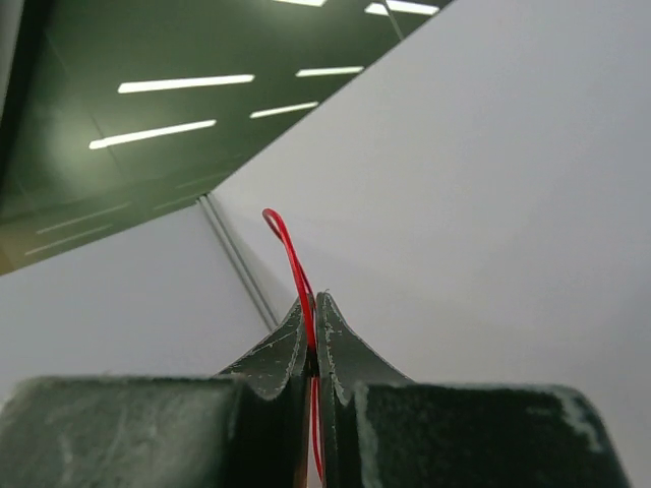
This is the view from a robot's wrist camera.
| lens-to-pixel (x=184, y=434) distance | 0.03 meters |
| pixel (x=33, y=50) depth from viewpoint | 1.59 meters |
| viewer distance to pixel (x=160, y=196) | 2.25 meters |
| pixel (x=217, y=69)–pixel (x=160, y=196) distance | 0.88 meters |
| distant one of pixel (x=306, y=43), pixel (x=209, y=102) | pixel (x=209, y=102) |
